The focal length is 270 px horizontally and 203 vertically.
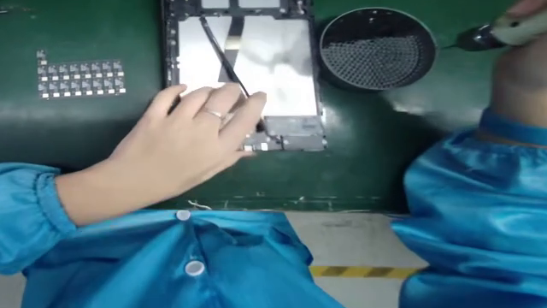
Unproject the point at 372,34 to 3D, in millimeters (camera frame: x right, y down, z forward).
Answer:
(102, -169, 341)

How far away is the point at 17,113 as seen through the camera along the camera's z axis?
20.2 centimetres

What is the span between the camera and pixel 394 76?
362 millimetres

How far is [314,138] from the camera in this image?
12.14 inches

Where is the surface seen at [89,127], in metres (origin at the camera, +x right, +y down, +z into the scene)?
(-0.176, -0.027, 0.236)

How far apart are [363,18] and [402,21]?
0.138 ft

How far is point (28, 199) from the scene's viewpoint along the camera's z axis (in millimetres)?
159

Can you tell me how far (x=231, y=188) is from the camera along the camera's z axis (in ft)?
1.03

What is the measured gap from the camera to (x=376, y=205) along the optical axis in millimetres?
386

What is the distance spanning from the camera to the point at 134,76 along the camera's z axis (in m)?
0.25

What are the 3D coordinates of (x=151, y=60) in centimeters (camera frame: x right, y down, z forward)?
(-11.4, -12.6, 25.3)

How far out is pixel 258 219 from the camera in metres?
0.51

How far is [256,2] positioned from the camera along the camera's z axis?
269 mm
